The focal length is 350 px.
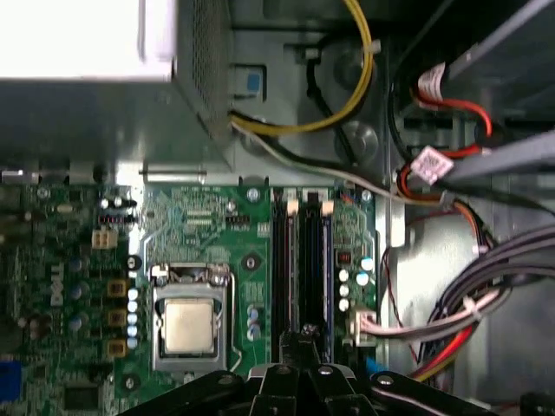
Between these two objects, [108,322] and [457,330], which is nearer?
[457,330]

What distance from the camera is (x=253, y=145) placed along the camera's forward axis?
9.10 inches

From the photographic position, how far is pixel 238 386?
10.3cm

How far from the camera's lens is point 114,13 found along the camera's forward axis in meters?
0.079

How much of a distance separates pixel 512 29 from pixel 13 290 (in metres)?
0.291

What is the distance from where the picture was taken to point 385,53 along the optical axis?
23.4cm

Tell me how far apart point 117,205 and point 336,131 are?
0.492 ft

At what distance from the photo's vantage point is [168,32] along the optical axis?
79 mm

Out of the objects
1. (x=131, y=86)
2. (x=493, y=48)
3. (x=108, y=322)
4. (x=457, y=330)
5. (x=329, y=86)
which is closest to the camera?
(x=131, y=86)

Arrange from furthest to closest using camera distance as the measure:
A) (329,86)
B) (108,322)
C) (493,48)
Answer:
(329,86) > (108,322) > (493,48)

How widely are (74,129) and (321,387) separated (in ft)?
0.393

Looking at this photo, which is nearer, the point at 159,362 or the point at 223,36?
the point at 223,36

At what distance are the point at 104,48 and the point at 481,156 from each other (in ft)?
0.434

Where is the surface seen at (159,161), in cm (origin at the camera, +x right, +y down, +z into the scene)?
(-6.4, -2.8, 18.9)

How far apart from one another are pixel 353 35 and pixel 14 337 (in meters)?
0.293

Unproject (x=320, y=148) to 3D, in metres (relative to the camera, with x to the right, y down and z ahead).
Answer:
(0.030, -0.043, 0.233)

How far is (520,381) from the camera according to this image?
9.43 inches

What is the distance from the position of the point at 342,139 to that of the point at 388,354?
5.79 inches

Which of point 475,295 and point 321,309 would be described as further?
point 321,309

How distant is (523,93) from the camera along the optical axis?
0.186 m

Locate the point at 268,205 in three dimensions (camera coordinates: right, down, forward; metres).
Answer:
(-0.005, -0.004, 0.220)

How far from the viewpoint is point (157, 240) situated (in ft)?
0.713

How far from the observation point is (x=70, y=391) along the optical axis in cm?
21.0
